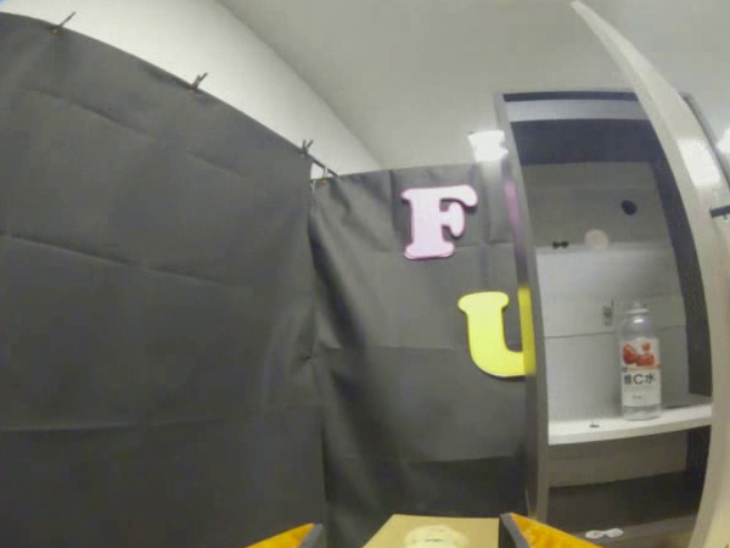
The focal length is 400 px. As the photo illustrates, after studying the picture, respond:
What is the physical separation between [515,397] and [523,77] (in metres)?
2.640

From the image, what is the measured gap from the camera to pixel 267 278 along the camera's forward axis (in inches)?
50.52

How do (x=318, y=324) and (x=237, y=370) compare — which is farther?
(x=318, y=324)

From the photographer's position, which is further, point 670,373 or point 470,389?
point 470,389

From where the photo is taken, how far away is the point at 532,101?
664 millimetres

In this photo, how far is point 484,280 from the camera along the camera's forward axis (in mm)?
1396

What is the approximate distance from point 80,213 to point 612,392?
1269 millimetres

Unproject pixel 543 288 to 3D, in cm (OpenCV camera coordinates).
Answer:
(39.7, 2.7, 80.6)

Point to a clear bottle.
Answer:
[640,362]

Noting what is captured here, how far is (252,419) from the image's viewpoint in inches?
41.43

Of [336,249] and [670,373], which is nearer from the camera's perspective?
[670,373]

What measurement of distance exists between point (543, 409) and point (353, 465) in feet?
3.191

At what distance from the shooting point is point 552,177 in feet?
2.838

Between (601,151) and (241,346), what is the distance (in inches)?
44.60

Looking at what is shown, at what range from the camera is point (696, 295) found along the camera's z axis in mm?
607

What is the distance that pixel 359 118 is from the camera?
3.162 meters

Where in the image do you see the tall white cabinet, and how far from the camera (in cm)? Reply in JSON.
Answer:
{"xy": [529, 303], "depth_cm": 55.1}

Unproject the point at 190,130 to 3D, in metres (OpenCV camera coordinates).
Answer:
(-0.546, -0.519, 1.060)

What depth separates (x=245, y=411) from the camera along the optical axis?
1.039 m
